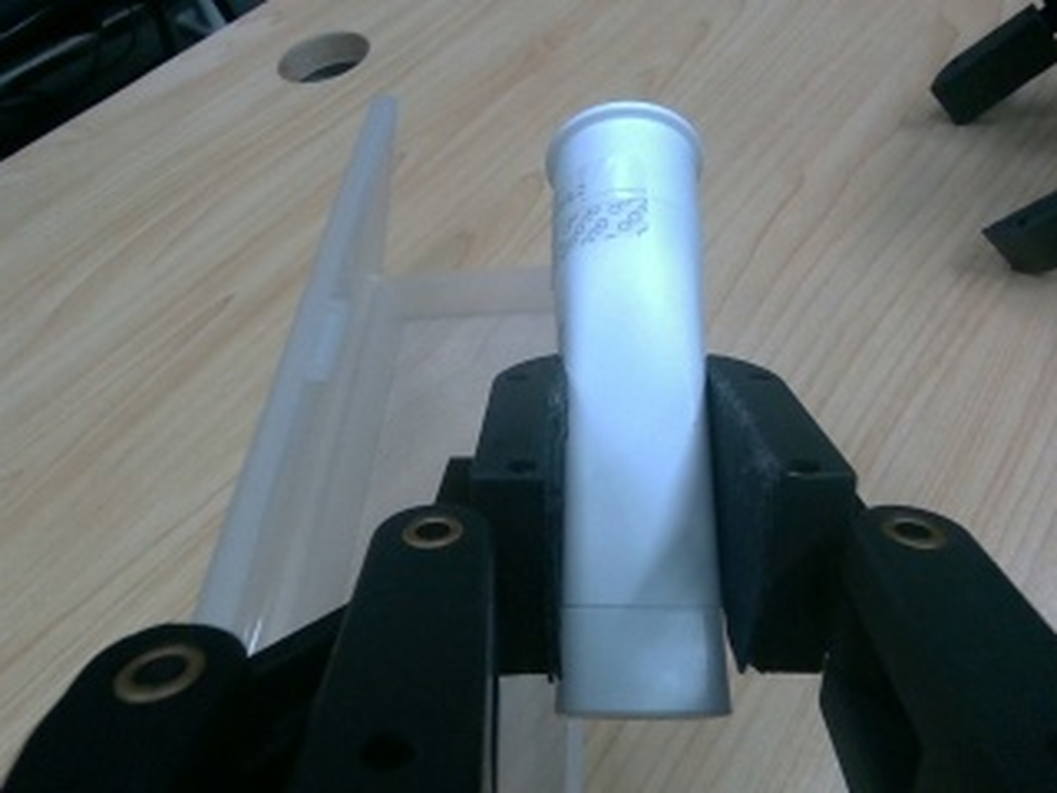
Compare the pale wood-grain table at 67,332 with the silver tube at 632,411: which one is closer to the camera?
Answer:
The silver tube
I need the width of the silver tube at 632,411. Use millimetres.
Answer:
19 mm
What's the 3D distance the pale wood-grain table at 67,332 to the silver tube at 632,411, in millimetres?
Answer:
271 mm
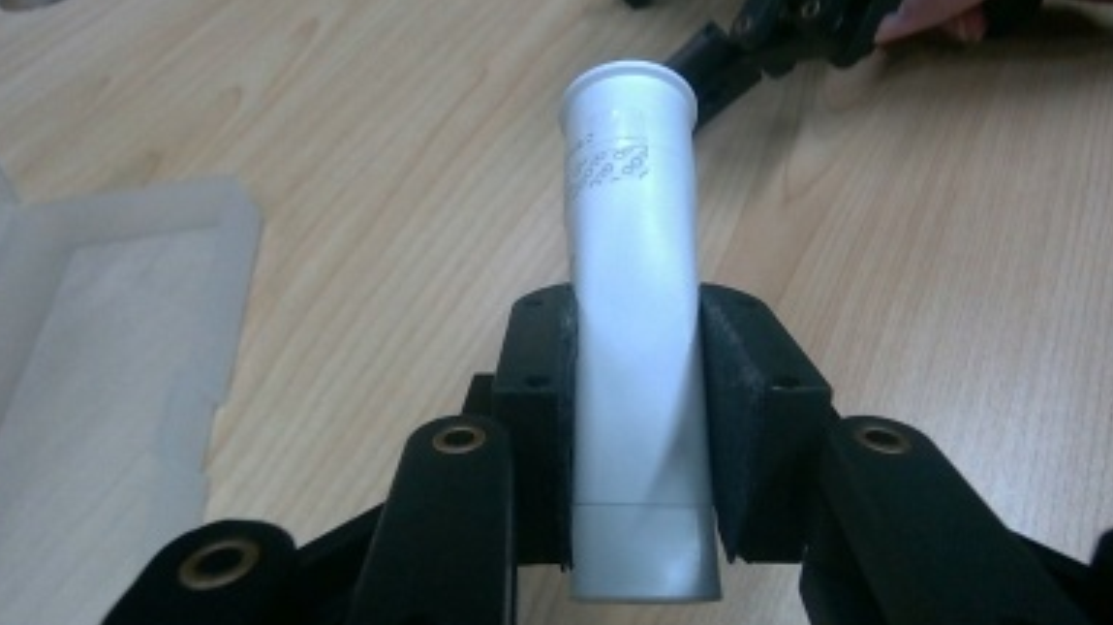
I need the width of the white tube at 634,332. Use millimetres.
Answer:
19 mm
